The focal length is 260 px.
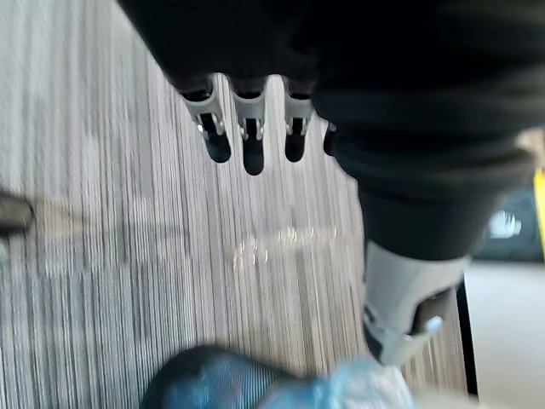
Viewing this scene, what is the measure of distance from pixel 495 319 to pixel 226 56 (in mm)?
1600

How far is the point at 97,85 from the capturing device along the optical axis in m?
0.376

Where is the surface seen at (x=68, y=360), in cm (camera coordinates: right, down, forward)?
(-27.0, 18.8, 32.1)

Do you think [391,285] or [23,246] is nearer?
[391,285]

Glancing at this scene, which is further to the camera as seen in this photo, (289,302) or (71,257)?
(289,302)

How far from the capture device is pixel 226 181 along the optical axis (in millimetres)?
502

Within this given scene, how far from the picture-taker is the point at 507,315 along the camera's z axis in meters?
1.159

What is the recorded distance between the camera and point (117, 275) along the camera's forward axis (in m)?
0.366

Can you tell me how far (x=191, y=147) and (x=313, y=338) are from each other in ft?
1.650

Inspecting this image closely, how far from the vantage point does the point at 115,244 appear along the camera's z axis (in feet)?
1.212

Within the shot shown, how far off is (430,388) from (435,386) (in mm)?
53

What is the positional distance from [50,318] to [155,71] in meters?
0.398

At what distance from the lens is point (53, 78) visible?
34.1 cm

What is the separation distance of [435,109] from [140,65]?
0.509 meters

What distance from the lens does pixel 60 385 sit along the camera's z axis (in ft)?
1.024

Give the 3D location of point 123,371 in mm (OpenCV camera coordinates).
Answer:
(-223, 223, 358)

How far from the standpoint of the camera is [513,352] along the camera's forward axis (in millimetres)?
1144

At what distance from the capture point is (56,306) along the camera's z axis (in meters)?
0.319

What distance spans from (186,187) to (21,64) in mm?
257

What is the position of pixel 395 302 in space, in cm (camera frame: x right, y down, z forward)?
(2.9, 2.3, 6.6)

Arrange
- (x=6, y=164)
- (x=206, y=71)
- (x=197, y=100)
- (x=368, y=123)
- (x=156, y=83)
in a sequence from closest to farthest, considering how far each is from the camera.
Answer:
(x=368, y=123) < (x=206, y=71) < (x=197, y=100) < (x=6, y=164) < (x=156, y=83)

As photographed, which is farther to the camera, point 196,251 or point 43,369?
point 196,251

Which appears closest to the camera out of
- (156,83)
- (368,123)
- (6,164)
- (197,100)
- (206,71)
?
(368,123)
